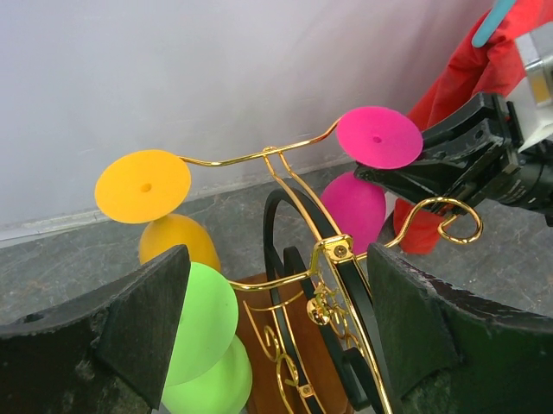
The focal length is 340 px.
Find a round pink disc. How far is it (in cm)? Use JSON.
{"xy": [378, 137], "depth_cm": 29.5}
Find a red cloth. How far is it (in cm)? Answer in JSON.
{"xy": [490, 68], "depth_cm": 28.9}
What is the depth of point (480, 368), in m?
0.06
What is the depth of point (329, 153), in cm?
62.6
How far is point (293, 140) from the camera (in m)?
0.57
